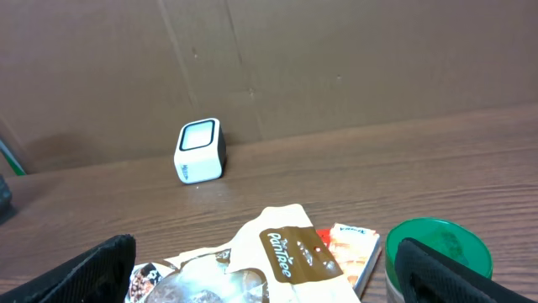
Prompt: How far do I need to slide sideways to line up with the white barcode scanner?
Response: 12.8 cm to the left

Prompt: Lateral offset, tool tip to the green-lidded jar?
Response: 12.5 cm to the right

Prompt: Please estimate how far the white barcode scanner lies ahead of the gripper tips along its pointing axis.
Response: 39.9 cm

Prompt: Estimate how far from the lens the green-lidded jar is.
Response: 20.1 cm

